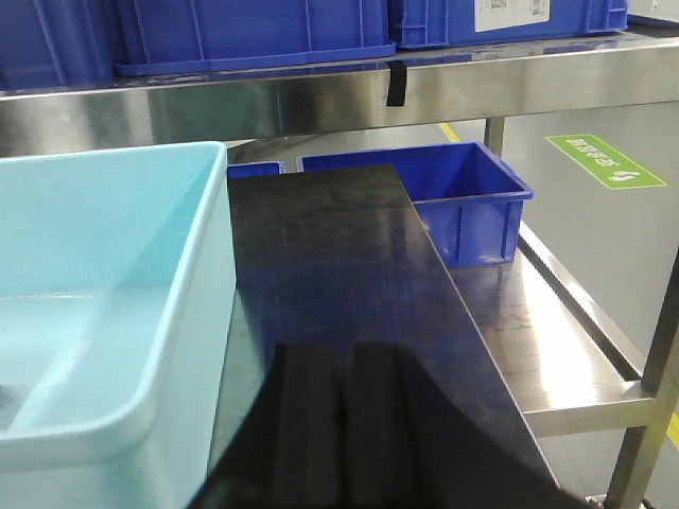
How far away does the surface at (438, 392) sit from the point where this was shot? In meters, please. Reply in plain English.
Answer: About 0.09 m from the camera.
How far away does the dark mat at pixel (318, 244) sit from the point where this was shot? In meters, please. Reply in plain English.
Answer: About 0.44 m from the camera.
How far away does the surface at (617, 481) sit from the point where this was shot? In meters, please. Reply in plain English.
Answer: About 0.95 m from the camera.
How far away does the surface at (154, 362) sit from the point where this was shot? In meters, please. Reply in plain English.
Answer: About 0.16 m from the camera.
